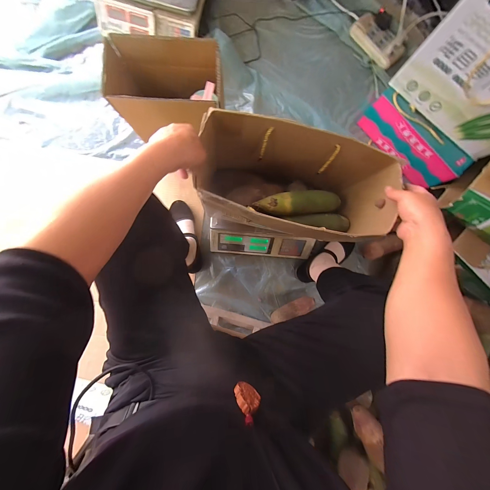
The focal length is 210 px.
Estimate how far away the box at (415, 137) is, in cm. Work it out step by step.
Edges: (368, 105), (453, 180)
True span ≈ 37.3 cm
Apparent span = sqrt((453 - 368)^2 + (180 - 105)^2) = 113 px
Distance from the camera = focal length * true span / apparent span = 210 * 37.3 / 113 = 69.3 cm
